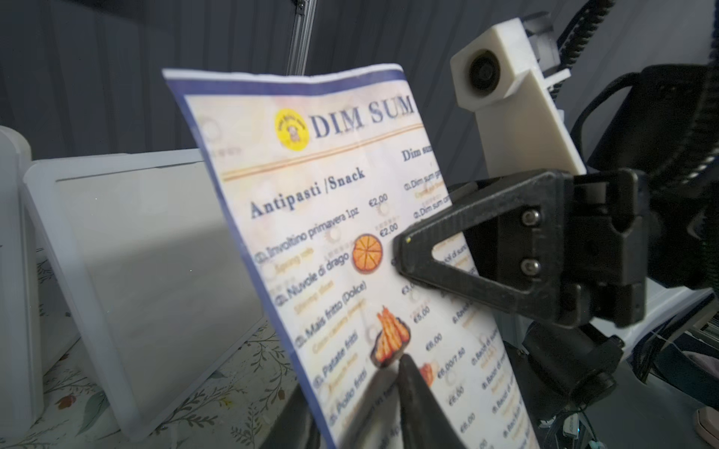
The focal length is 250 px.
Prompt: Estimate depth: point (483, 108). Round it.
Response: ~15 cm

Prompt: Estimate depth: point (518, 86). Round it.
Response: ~13 cm

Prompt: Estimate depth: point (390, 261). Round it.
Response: ~10 cm

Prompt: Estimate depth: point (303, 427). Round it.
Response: ~6 cm

